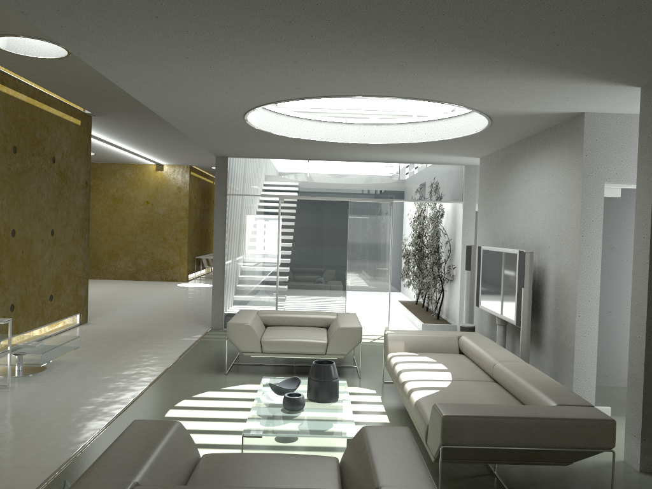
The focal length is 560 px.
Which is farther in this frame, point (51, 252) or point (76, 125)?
point (76, 125)

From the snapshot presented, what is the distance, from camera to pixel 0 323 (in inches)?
208

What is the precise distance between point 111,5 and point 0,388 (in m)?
4.15

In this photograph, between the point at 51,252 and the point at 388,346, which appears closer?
the point at 388,346

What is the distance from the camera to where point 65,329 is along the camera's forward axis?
8313 millimetres

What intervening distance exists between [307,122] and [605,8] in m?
4.40

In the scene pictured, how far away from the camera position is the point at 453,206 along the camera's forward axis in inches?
376

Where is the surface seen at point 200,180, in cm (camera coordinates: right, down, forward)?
(-387, -198, 1748)

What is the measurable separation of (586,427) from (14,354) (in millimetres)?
5535

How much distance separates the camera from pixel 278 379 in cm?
529

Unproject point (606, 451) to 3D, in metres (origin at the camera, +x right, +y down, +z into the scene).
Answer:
(1.61, 1.19, 3.25)

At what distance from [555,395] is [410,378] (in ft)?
4.16

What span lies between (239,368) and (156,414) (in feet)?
5.64

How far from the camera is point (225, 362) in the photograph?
6128 mm

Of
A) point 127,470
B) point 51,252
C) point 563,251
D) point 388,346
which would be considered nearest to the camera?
point 127,470

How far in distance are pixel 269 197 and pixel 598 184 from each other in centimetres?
511

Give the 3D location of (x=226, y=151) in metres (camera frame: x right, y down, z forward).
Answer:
(-1.44, -1.35, 8.23)

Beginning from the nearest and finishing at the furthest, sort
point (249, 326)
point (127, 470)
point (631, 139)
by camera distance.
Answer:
point (127, 470), point (631, 139), point (249, 326)

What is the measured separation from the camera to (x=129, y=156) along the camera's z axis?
14.2m

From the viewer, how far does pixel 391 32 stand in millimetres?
3088

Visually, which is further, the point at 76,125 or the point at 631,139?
the point at 76,125

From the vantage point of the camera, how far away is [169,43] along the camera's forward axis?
11.1 ft

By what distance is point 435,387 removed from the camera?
434 centimetres
